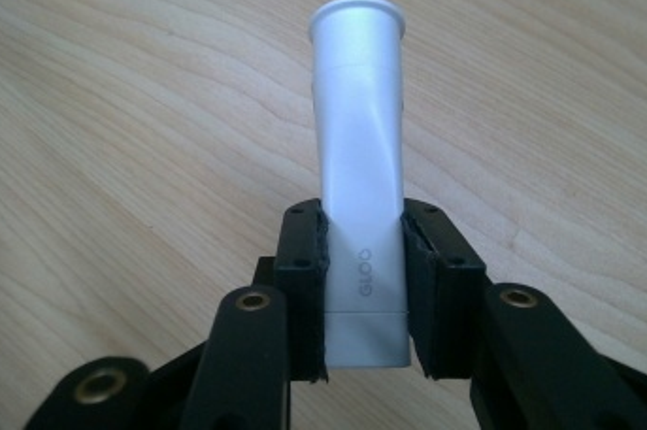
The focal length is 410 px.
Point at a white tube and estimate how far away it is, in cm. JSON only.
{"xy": [357, 23], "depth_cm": 9.9}
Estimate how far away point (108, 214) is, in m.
0.160
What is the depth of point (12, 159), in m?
0.167
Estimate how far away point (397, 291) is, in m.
0.091
